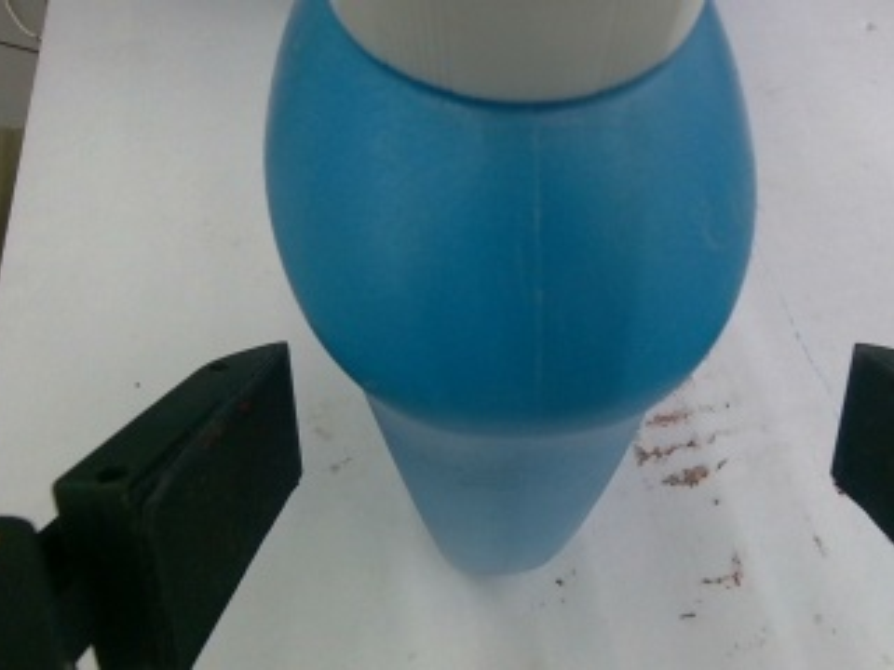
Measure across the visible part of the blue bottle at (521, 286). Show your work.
Actual size ~ 4.2 cm
Edge pixels: (293, 285), (737, 288)
Apparent size = sqrt((737 - 293)**2 + (288 - 285)**2) = 444 px
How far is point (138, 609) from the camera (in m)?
0.061
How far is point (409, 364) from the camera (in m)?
0.054
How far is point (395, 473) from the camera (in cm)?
20.5
